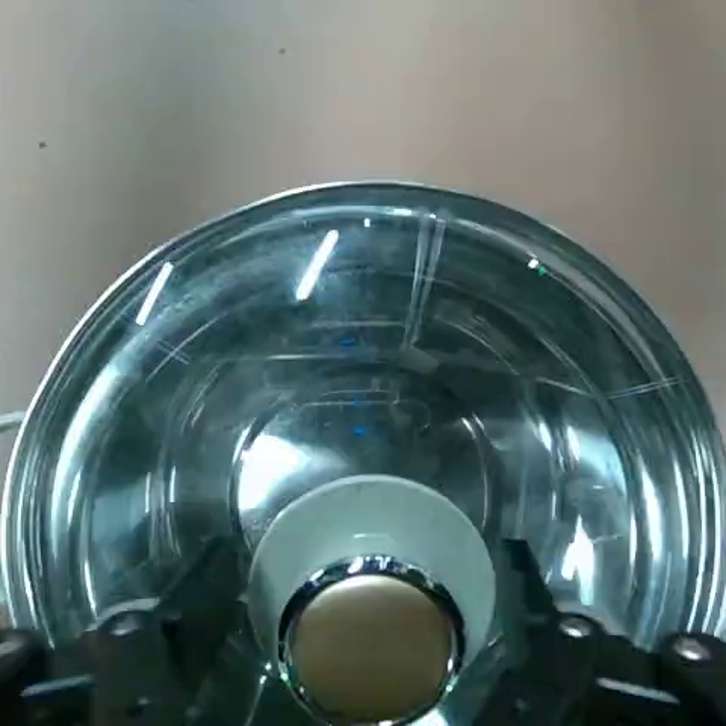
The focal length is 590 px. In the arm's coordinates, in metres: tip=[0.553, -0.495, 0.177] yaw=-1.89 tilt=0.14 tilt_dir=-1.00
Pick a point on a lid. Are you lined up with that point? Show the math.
Lid: pixel (418, 333)
Spot straight below the gripper: (370, 561)
Offset right in the picture ≈ 0.018 m
Offset up in the picture ≈ 0.063 m
Picture right, in the arm's axes = (cos(yaw), sin(yaw)) = (cos(-1.89), sin(-1.89)) = (-0.314, -0.949)
Picture up, in the arm's axes = (-sin(yaw), cos(yaw)) = (0.949, -0.314)
Move = offset right × picture right + offset up × picture up = 0.018 × (-0.314, -0.949) + 0.063 × (0.949, -0.314) = (0.054, -0.037) m
Target = tip + move = (0.553, -0.495) + (0.054, -0.037) = (0.607, -0.532) m
Length of the move = √(0.054² + (-0.037)²) = 0.065 m
Lined up (within 0.02 m)? 0.065 ≥ 0.02, so no
